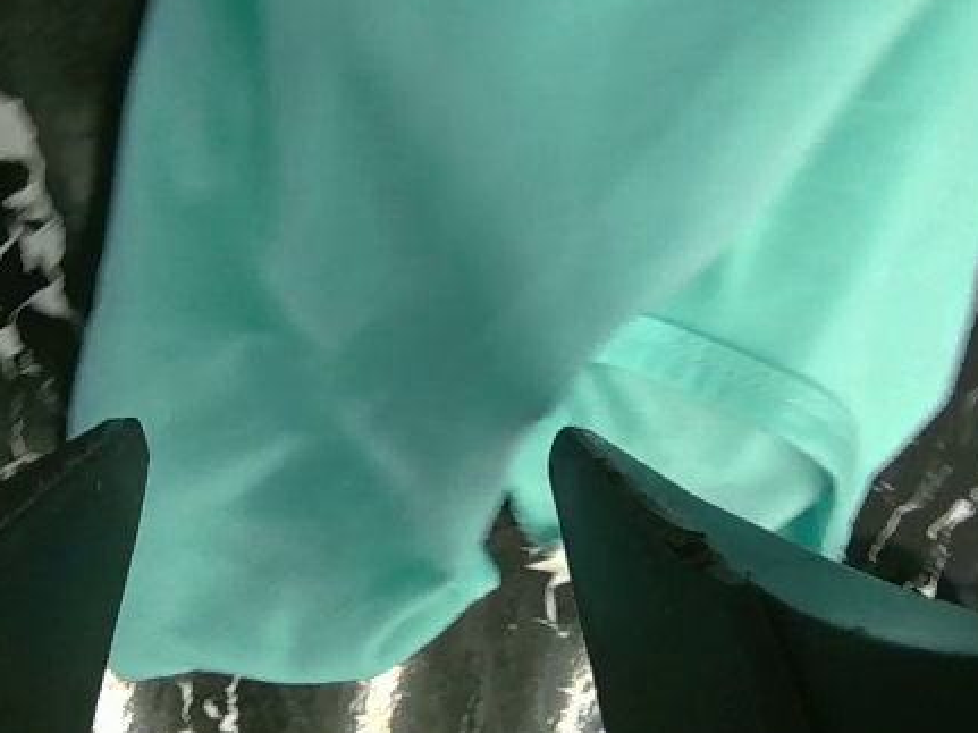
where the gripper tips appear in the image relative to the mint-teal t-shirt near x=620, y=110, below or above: below
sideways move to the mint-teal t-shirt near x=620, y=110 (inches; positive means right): 1.9
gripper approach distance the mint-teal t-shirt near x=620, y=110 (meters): 0.049
